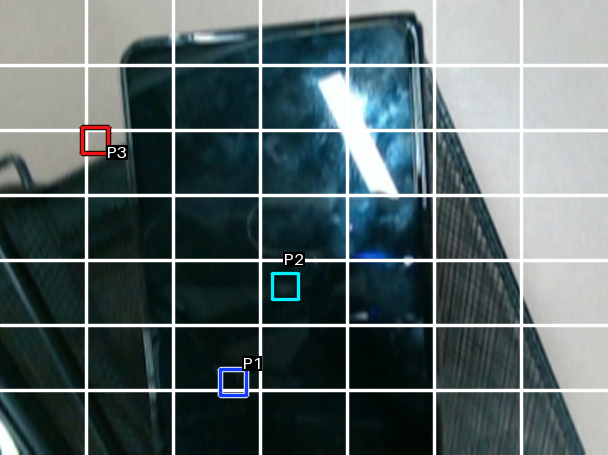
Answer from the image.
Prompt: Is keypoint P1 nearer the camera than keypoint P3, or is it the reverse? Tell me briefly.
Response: Keypoint P1 is closer.

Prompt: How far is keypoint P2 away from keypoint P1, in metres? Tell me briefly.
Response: Roughly 0.025 m.

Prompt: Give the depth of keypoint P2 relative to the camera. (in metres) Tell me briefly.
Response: Around 0.122 m.

